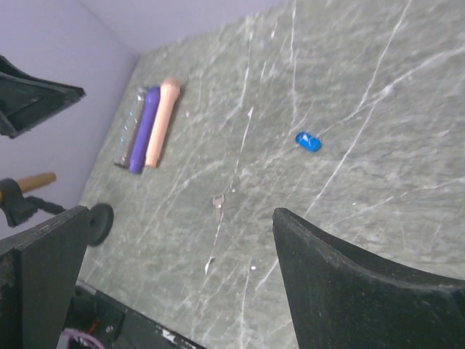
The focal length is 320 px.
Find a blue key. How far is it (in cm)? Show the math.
Pixel: (306, 139)
Edge pixels: (297, 135), (319, 148)
Apparent size = √((319 - 297)² + (148 - 135)²) = 26 px
Actual size ≈ 4.2 cm
Depth = focal length · actual size / apparent size = 320 · 4.2 / 26 = 51.7 cm
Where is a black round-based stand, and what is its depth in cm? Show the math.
Pixel: (101, 212)
Edge pixels: (100, 243), (102, 203)
Apparent size = √((102 - 100)² + (243 - 203)²) = 40 px
Actual size ≈ 9.9 cm
Depth = focal length · actual size / apparent size = 320 · 9.9 / 40 = 79.2 cm
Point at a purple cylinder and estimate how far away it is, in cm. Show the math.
Pixel: (152, 97)
Edge pixels: (134, 173), (155, 86)
Apparent size = √((155 - 134)² + (173 - 86)²) = 89 px
Actual size ≈ 23.0 cm
Depth = focal length · actual size / apparent size = 320 · 23.0 / 89 = 82.7 cm
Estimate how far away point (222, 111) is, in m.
0.672
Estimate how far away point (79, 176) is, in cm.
93.7
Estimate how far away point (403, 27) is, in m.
0.488
